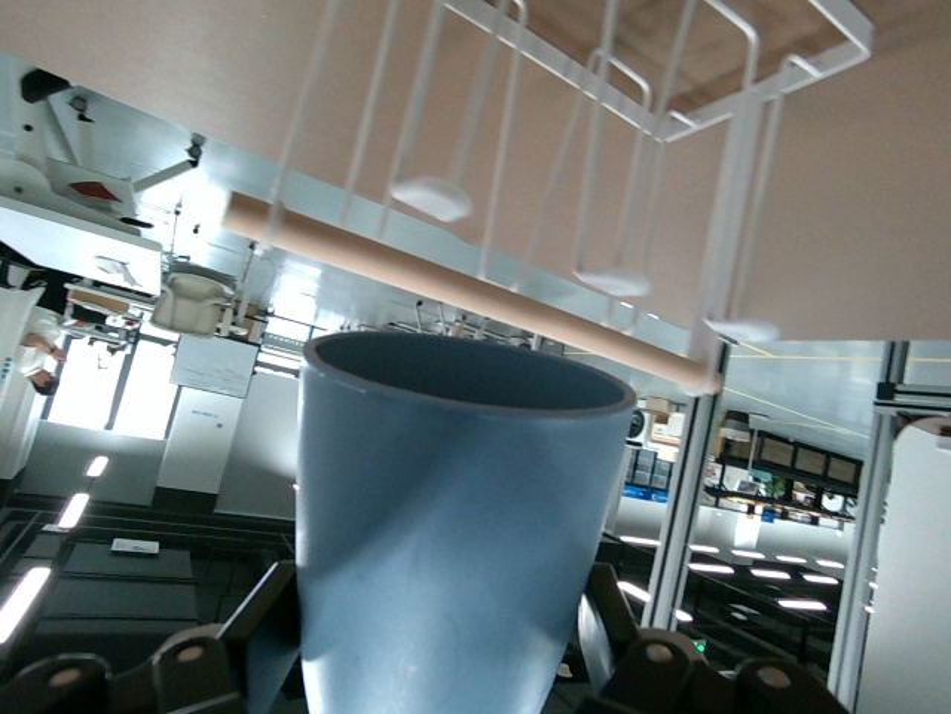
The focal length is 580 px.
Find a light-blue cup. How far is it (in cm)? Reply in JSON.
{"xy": [448, 537], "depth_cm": 10.3}
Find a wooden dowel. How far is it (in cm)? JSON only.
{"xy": [448, 290], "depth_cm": 22.1}
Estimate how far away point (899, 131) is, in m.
0.329
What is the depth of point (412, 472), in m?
0.100
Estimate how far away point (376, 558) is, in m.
0.107
